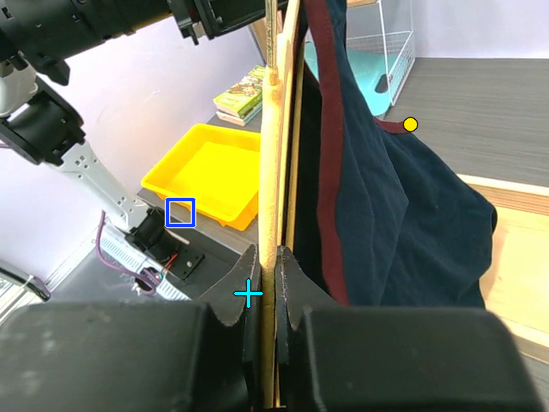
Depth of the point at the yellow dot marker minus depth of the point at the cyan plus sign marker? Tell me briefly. I'd say 66.6 cm.
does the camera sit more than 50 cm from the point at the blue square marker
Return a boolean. True
